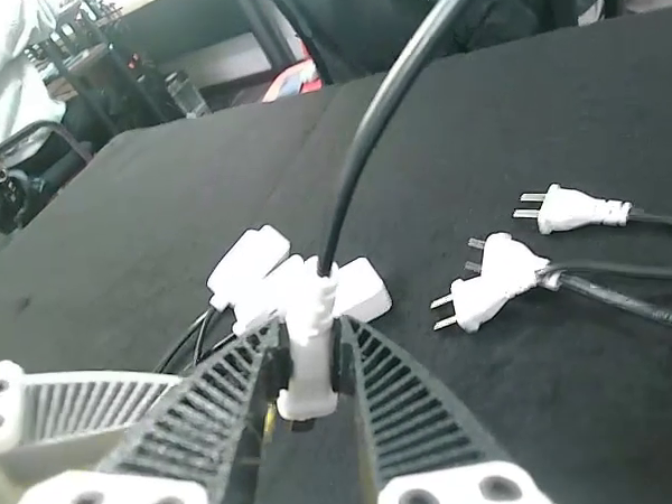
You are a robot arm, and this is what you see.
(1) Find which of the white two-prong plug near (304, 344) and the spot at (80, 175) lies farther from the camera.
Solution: The spot at (80, 175).
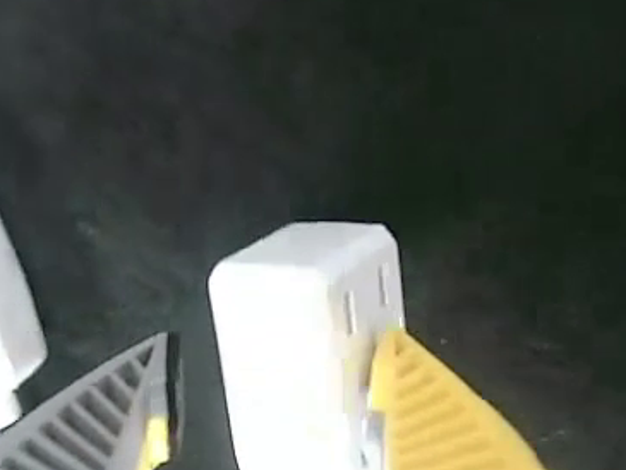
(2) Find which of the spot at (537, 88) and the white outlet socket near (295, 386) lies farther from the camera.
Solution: The spot at (537, 88).
